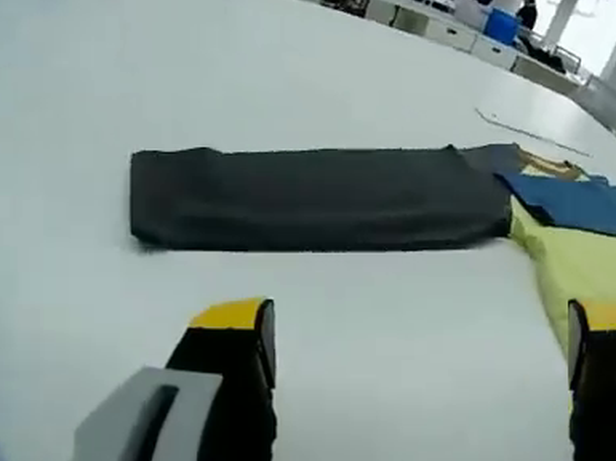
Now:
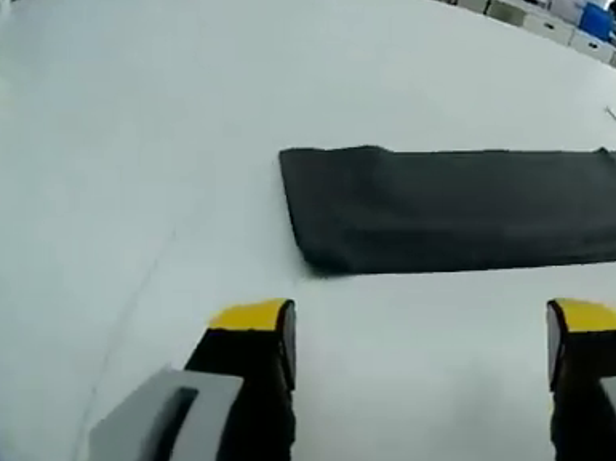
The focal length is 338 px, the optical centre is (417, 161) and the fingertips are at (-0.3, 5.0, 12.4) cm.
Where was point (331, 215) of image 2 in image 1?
[163, 205]
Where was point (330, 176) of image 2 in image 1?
[168, 175]
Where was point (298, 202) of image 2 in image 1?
[139, 195]
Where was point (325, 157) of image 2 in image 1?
[166, 158]
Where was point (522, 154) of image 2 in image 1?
[355, 152]
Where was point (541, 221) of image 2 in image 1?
[365, 212]
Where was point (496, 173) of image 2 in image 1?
[326, 169]
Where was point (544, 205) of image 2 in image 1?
[371, 198]
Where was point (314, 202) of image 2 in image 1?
[151, 199]
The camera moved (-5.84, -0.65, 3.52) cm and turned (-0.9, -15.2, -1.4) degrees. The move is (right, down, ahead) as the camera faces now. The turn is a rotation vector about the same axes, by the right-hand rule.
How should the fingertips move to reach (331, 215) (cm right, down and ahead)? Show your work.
Match in image 1: (163, 205)
Lens distortion: too large to triangulate
Estimated depth ≈ 15.9 cm
Right of the camera ≈ -4.2 cm
Down from the camera ≈ 2.6 cm
Offset = (right, down, depth) - fingertips = (-4.2, 2.6, 15.9) - (-0.3, 5.0, 12.4) = (-3.9, -2.4, 3.5) cm
Between the fingers? no
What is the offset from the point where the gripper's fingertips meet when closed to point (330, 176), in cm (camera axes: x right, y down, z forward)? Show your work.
Match in image 1: (168, 175)
Lens distortion: too large to triangulate
Estimated depth ≈ 18.0 cm
Right of the camera = (x - centre x) × depth / focal length = (330 - 417) × 18.0 / 338 = -4.6 cm
Down from the camera = (y - centre y) × depth / focal length = (176 - 161) × 18.0 / 338 = 0.8 cm
Offset = (right, down, depth) - fingertips = (-4.6, 0.8, 18.0) - (-0.3, 5.0, 12.4) = (-4.3, -4.2, 5.6) cm
Between the fingers? no
